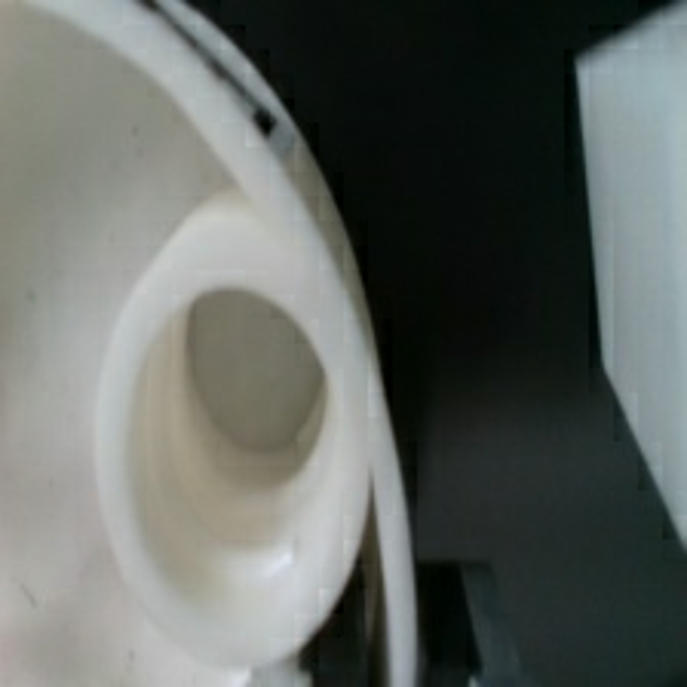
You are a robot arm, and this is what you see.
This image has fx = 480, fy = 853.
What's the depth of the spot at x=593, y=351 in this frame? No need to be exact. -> 97mm
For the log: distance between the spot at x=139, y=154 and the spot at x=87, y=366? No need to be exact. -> 29mm
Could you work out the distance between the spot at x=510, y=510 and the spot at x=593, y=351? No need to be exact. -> 25mm
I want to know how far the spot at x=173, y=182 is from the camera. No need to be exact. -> 94mm
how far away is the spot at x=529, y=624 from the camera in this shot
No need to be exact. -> 107mm
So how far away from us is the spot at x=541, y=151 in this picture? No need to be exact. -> 90mm
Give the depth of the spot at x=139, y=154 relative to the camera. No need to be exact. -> 94mm
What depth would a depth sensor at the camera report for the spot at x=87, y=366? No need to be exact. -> 103mm
